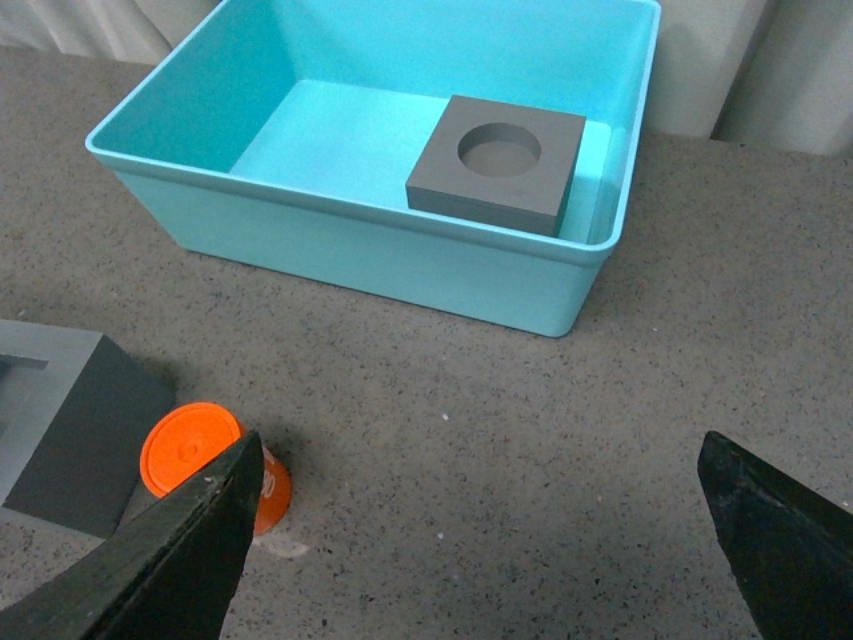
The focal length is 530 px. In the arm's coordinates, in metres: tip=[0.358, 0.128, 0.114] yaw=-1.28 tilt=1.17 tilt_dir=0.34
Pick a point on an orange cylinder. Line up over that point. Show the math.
Orange cylinder: pixel (200, 430)
Where the gripper would land: (478, 613)
Offset right in the image ≈ -0.122 m
Offset up in the image ≈ 0.062 m
Image right, in the arm's axes = (cos(yaw), sin(yaw)) = (cos(-1.28), sin(-1.28)) = (0.287, -0.958)
Image up, in the arm's axes = (-sin(yaw), cos(yaw)) = (0.958, 0.287)
Move = offset right * image right + offset up * image up = -0.122 * (0.287, -0.958) + 0.062 * (0.958, 0.287) = (0.024, 0.135) m
Target = tip + move = (0.358, 0.128) + (0.024, 0.135) = (0.382, 0.263) m
Length of the move = sqrt(0.024^2 + 0.135^2) = 0.137 m
Lined up before the move (within 0.02 m)? 0.137 >= 0.02, so no
